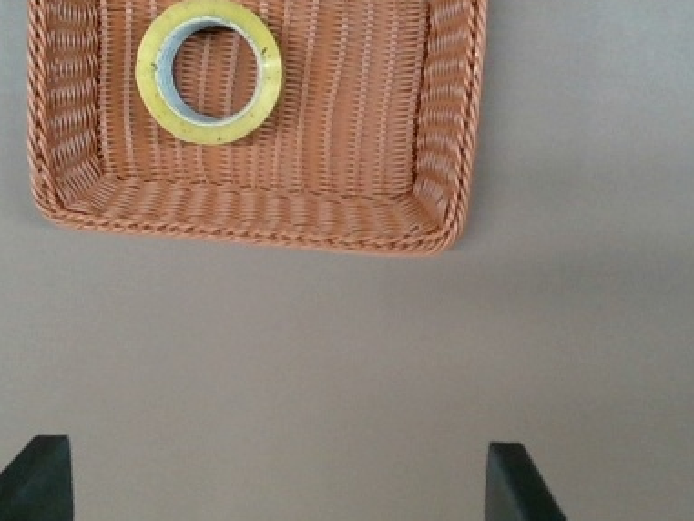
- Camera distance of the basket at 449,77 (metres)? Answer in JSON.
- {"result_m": 0.554}
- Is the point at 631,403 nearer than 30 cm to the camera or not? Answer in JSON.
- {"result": false}
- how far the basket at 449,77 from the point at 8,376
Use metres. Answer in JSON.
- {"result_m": 0.476}
